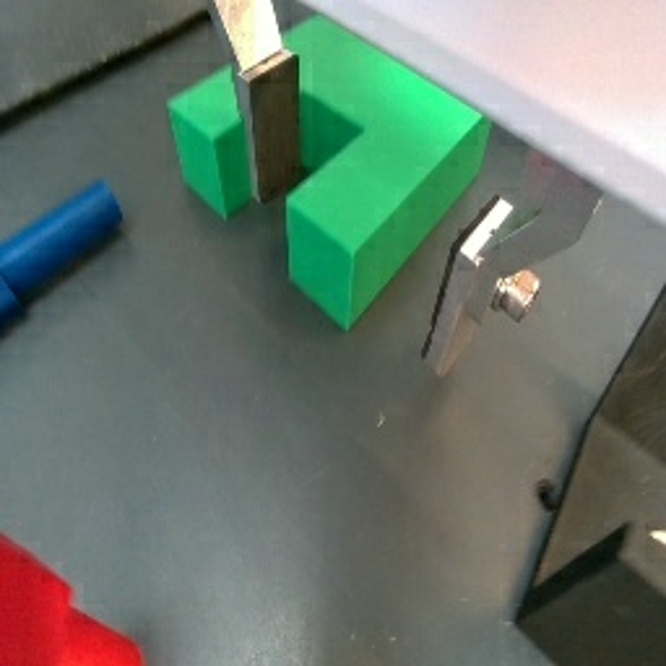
Judging from the image, how far is the surface at (399, 154) from the surface at (170, 97)?
14.3 centimeters
I wonder if the surface at (170, 97) is further away from the camera than the surface at (266, 214). Reply YES or NO.
YES
How far away from the viewer does the surface at (399, 154) sit?
15.4 centimeters
Estimate how far from the lens the surface at (107, 430) is.
13.1 centimeters
Depth to the surface at (310, 42), please.
19.4 centimeters
The surface at (323, 266) closer than 30 centimeters to the lens? Reply YES or NO.
YES
What distance is the surface at (623, 628) from the camera at?
7.8 centimeters
